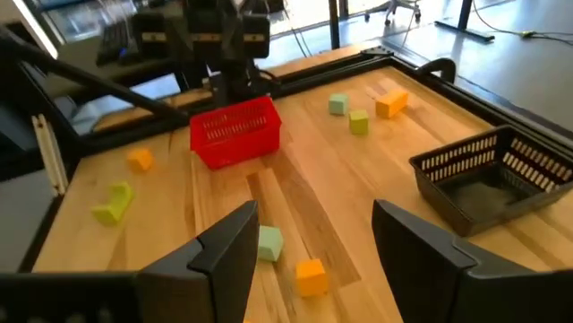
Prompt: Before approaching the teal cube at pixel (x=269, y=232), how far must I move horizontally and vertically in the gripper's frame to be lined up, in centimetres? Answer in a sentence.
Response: It's 3.8 cm to the left and 15.0 cm down in the gripper's frame.

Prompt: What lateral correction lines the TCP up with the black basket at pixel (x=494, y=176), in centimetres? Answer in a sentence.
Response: Measured sideways from the fingers, the position of the black basket at pixel (x=494, y=176) is 26.6 cm to the right.

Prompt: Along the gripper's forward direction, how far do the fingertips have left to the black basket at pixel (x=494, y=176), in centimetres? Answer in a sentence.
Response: Moving straight along its axis, the tool tip reaches the level of the black basket at pixel (x=494, y=176) after 26.9 cm.

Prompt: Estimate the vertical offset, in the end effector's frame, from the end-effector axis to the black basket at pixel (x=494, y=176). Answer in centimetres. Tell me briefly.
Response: The gripper should go 10.1 cm down.

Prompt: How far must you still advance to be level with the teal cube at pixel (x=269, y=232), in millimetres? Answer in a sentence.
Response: The approach-axis offset between the TCP and the teal cube at pixel (x=269, y=232) is 209 mm.

